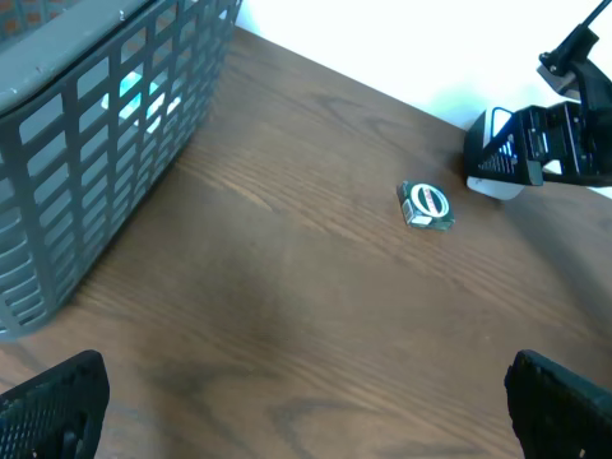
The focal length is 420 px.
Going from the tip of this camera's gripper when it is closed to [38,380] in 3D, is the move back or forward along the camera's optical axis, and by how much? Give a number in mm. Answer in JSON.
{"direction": "back", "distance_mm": 17}

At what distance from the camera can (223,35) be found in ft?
1.249

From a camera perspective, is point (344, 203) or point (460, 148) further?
point (460, 148)

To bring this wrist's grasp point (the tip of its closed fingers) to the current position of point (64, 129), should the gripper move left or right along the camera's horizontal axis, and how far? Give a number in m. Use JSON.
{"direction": "left", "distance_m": 0.120}

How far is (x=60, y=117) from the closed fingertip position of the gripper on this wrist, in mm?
176

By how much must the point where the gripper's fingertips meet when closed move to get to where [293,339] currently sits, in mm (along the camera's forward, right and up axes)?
(313, -11, -75)

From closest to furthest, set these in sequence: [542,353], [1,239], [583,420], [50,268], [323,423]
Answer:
[583,420] < [1,239] < [50,268] < [323,423] < [542,353]

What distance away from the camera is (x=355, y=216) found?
52.9 cm

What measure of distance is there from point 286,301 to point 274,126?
264mm

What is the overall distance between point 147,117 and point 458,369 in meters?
0.397

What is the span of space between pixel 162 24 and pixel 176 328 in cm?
25.2

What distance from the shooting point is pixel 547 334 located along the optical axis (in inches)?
20.45

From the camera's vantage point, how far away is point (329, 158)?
1.891ft

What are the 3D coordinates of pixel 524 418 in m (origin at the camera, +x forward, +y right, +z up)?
(0.085, 0.045, -0.039)

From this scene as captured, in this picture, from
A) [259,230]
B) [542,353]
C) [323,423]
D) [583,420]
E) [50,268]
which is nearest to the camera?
[583,420]

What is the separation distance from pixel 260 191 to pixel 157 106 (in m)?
0.198

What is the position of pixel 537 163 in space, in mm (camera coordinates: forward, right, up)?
(357, 200, 57)

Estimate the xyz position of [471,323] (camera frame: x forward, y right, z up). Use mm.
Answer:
(491, 196, -111)

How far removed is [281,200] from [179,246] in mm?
138

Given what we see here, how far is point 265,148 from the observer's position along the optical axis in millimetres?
547

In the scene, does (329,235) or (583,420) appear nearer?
(583,420)

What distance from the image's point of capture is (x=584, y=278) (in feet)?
1.986

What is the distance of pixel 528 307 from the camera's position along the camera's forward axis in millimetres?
535

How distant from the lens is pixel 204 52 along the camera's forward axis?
351 mm

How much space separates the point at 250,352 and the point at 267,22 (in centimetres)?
54.4

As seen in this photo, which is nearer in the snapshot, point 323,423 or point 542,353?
point 323,423

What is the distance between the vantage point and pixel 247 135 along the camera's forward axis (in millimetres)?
550
